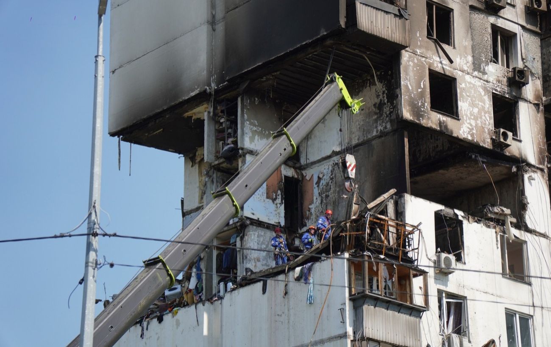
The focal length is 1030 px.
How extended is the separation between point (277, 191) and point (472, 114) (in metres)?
8.75

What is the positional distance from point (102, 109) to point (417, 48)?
20609 mm

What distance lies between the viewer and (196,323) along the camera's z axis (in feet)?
135

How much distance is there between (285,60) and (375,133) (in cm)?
461

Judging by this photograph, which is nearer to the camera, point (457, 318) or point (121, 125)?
point (457, 318)

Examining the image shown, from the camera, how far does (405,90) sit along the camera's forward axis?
40.5 m

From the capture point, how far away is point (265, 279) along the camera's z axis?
3891 centimetres

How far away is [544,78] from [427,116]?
9.41 metres

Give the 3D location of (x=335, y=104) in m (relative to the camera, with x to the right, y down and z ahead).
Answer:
(2.10, -2.43, 36.25)

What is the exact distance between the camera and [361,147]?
41875 millimetres

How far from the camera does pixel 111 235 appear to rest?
928 inches

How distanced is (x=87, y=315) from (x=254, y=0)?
23531 mm

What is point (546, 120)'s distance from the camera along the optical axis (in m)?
48.5

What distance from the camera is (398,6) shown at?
40.7m

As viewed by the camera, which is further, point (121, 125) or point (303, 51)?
point (121, 125)

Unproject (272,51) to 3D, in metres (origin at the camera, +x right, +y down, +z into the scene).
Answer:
(-0.11, -4.86, 41.28)

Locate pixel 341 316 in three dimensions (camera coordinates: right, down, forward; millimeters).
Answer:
(2245, 4872, 35250)

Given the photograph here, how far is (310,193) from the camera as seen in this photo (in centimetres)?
4388

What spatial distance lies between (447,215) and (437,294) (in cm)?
330

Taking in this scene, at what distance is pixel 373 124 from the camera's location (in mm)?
41562
